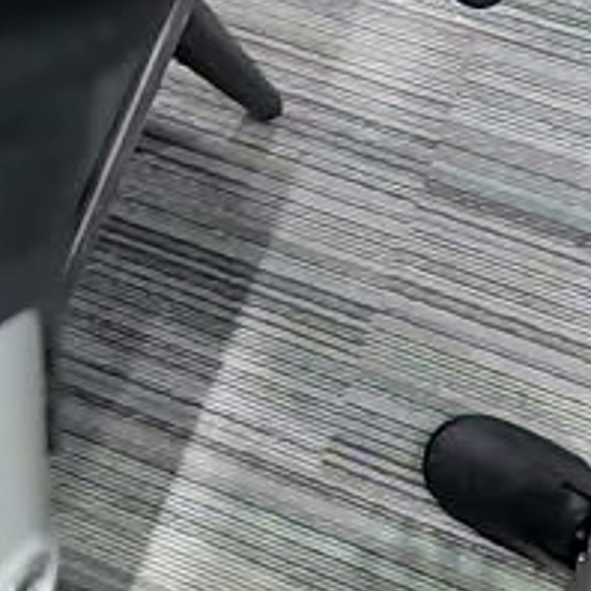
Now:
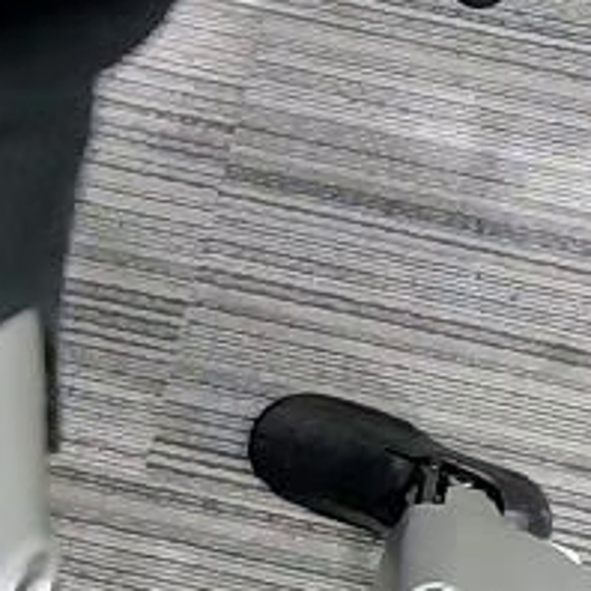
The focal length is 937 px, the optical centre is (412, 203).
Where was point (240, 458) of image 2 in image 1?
[412, 469]
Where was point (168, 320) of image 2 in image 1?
[356, 324]
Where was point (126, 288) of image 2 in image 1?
[320, 287]
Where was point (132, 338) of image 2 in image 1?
[321, 337]
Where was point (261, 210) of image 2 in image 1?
[454, 227]
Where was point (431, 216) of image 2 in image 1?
out of view
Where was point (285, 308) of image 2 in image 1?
[468, 328]
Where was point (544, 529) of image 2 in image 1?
out of view
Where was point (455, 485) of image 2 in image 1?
out of view
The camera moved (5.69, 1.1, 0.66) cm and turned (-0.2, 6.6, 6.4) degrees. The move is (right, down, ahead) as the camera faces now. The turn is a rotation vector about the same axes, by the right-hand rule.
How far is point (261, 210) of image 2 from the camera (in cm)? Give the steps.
Match in image 1: (454, 227)
Lens distortion: small
With the camera's turn undone = (454, 227) rotated by (0.2, -6.6, -6.4) degrees = (348, 225)
Parallax in x = 348 - 261 = 87 px
Pixels from centre = 348 - 412 = -64 px
Depth = (focal length * move right - pixels from centre * move ahead) / parallax = (937 * 5.69 - (-64) * 0.66) / 87 = (5331.53 - (-42.24)) / 87 = 5373.77 / 87 = 61.8 cm
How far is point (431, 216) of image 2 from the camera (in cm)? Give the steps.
Match in image 1: out of view, so can't triangulate
Estimated depth ~ 61.1 cm
